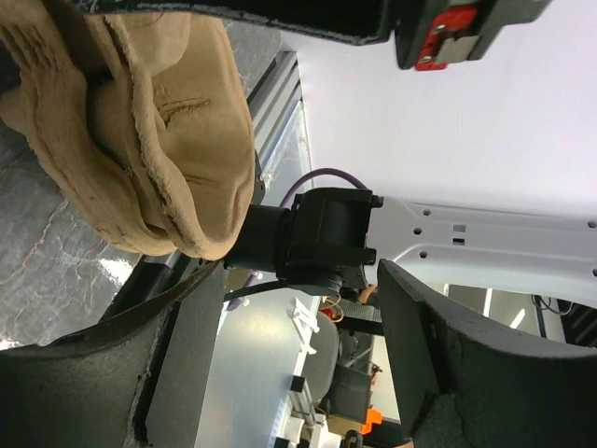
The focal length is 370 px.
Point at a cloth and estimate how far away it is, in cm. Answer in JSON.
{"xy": [129, 107], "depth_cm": 11.8}
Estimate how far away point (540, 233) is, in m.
0.254
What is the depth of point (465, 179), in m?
0.615
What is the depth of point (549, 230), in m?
0.254
